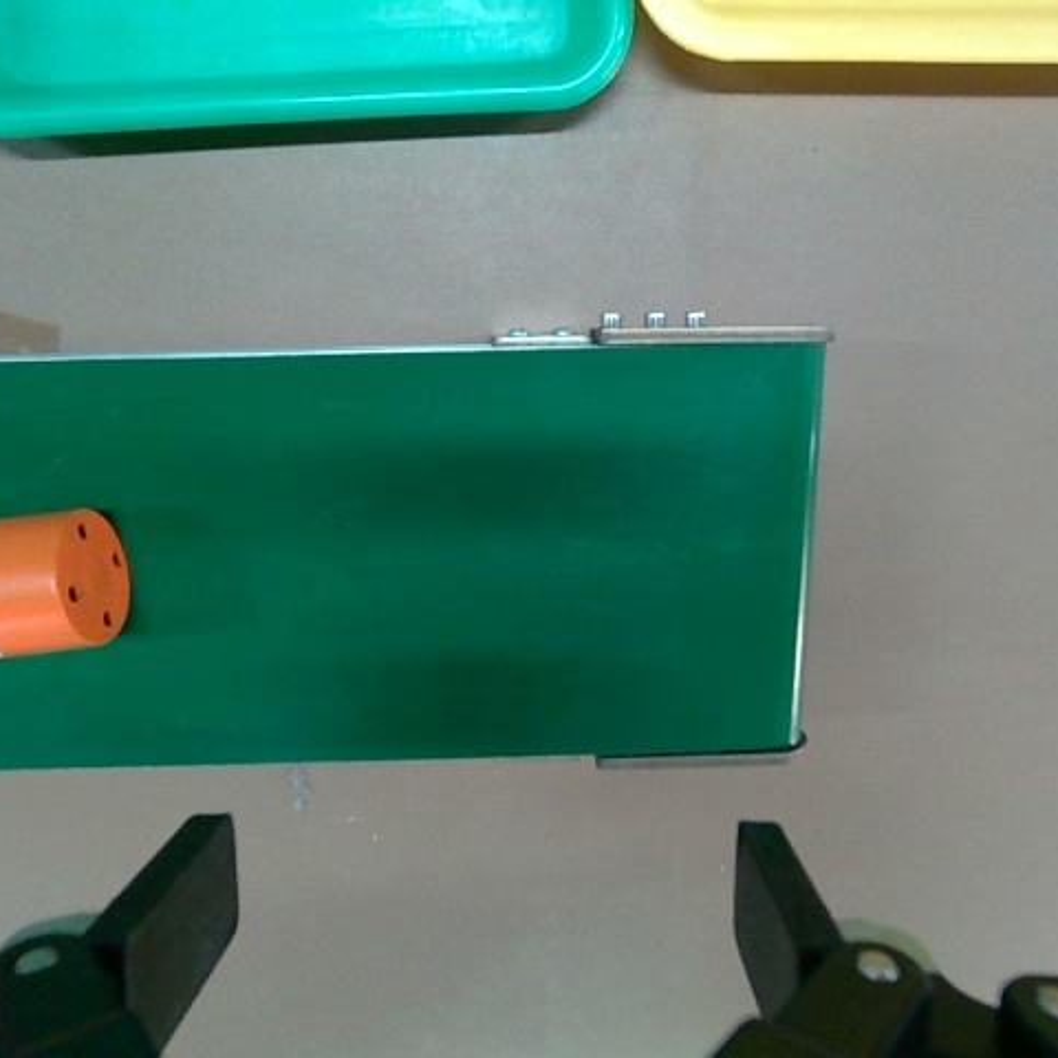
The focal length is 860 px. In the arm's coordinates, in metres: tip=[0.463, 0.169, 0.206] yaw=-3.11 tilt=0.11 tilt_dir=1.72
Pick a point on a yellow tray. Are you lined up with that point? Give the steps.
Yellow tray: at (845, 42)
Where the gripper would land: (509, 611)
Error right in the image ≈ 0.121 m
Error up in the image ≈ 0.193 m
Image right, in the arm's axes = (cos(yaw), sin(yaw)) = (cos(-3.11), sin(-3.11)) = (-1.000, -0.032)
Image up, in the arm's axes = (-sin(yaw), cos(yaw)) = (0.032, -1.000)
Move = error right * image right + error up * image up = 0.121 * (-1.000, -0.032) + 0.193 * (0.032, -1.000) = (-0.115, -0.197) m
Target = tip + move = (0.463, 0.169) + (-0.115, -0.197) = (0.348, -0.028) m
Length of the move = sqrt((-0.115)^2 + (-0.197)^2) = 0.228 m
Lined up (within 0.02 m)? 0.228 >= 0.02, so no
